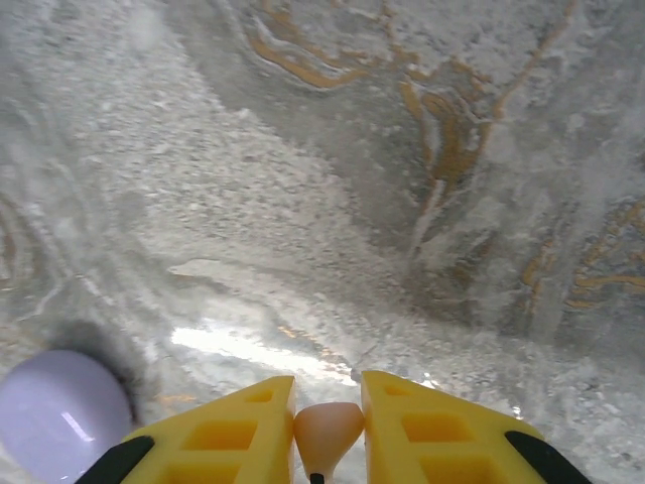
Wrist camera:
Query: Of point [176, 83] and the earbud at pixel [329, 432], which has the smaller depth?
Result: the earbud at pixel [329, 432]
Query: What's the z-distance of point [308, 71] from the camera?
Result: approximately 10.6 cm
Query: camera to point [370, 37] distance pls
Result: approximately 10.1 cm
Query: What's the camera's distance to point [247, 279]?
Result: approximately 12.4 cm
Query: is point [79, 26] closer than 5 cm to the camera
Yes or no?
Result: no
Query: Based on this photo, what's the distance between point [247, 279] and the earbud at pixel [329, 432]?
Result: approximately 5.5 cm
